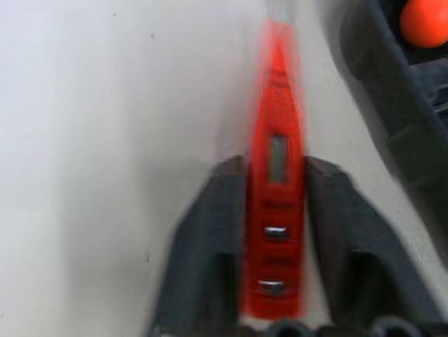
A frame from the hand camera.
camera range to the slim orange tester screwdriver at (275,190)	9cm
